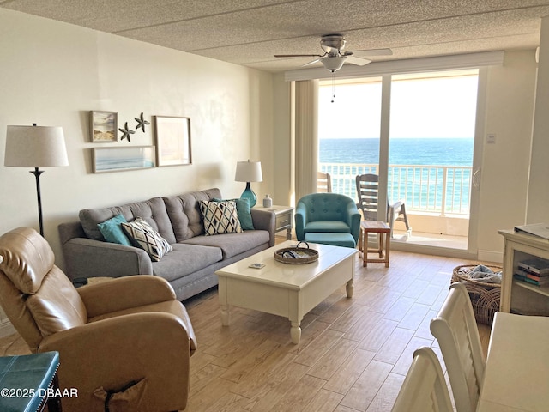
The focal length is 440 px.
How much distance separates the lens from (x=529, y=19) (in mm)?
3434

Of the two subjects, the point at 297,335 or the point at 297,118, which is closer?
the point at 297,335

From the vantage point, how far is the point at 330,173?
712cm

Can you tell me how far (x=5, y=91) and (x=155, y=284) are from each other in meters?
1.82

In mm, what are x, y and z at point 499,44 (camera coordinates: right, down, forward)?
(2281, -1638, 4406)

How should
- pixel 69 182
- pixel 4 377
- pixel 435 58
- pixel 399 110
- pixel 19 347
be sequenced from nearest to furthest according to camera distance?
pixel 4 377 → pixel 19 347 → pixel 69 182 → pixel 435 58 → pixel 399 110

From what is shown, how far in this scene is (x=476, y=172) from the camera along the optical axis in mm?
5086

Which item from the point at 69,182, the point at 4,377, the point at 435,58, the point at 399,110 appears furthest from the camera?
the point at 399,110

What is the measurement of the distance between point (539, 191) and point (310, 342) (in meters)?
2.22

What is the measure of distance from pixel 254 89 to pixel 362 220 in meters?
2.31

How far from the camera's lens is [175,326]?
83.4 inches

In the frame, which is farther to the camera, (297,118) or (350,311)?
(297,118)

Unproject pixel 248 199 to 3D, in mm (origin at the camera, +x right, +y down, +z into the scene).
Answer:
(-316, -78, 5258)

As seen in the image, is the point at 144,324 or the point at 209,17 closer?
the point at 144,324

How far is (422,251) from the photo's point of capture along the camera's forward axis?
549cm

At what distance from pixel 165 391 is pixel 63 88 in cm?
257

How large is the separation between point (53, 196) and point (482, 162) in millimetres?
4478

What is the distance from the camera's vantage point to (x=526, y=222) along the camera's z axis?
362 centimetres

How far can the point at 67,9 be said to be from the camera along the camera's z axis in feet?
10.3

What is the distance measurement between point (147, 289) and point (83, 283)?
1.05 meters

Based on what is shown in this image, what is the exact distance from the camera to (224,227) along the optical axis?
180 inches

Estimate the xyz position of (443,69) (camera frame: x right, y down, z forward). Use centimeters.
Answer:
(194, -158, 502)

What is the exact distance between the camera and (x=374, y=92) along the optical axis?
847 cm
